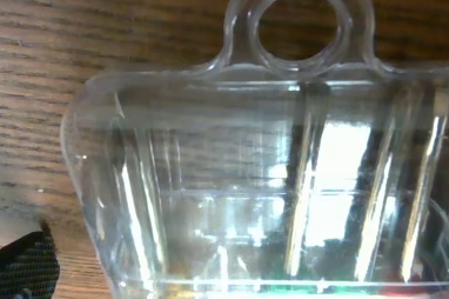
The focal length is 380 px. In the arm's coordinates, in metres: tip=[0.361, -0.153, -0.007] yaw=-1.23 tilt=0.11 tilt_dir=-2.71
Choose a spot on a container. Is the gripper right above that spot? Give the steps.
Container: at (296, 186)
Where the gripper would land: (236, 253)
Gap right in the image ≈ 0.013 m
Gap up in the image ≈ 0.021 m
Image right, in the arm's axes = (cos(yaw), sin(yaw)) = (cos(-1.23), sin(-1.23)) = (0.334, -0.942)
Image up, in the arm's axes = (-sin(yaw), cos(yaw)) = (0.942, 0.334)
Move = gap right * image right + gap up * image up = 0.013 * (0.334, -0.942) + 0.021 * (0.942, 0.334) = (0.024, -0.005) m
New position = tip + move = (0.361, -0.153) + (0.024, -0.005) = (0.385, -0.158) m
Distance to move = sqrt(0.024^2 + (-0.005)^2) = 0.025 m
Lined up (within 0.02 m)? 0.025 >= 0.02, so no
